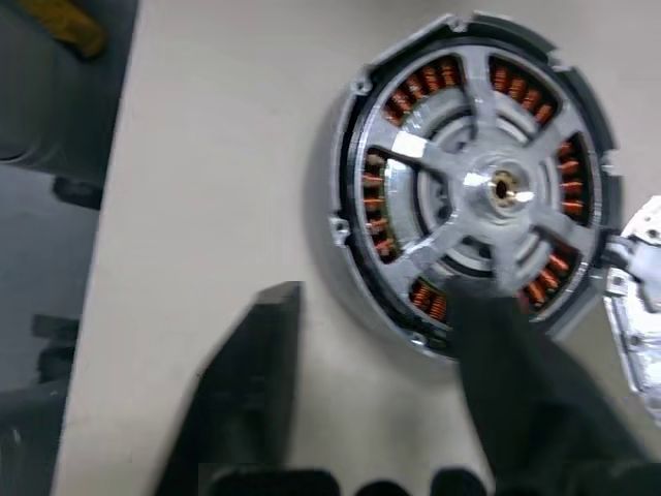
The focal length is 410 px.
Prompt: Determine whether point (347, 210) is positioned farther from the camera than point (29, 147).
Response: No

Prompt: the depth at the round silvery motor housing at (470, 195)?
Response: 11.4 centimetres

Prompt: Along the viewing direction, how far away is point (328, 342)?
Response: 12.2 centimetres

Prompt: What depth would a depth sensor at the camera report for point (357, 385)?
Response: 12.3 centimetres

